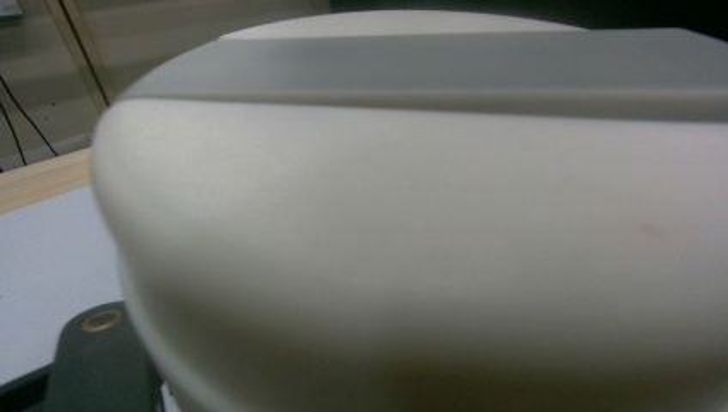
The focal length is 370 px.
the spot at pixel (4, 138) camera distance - 40 inches
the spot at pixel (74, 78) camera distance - 42 inches
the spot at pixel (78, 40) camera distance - 41 inches
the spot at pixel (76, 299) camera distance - 7 inches
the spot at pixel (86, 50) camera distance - 42 inches
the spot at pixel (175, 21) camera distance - 47 inches
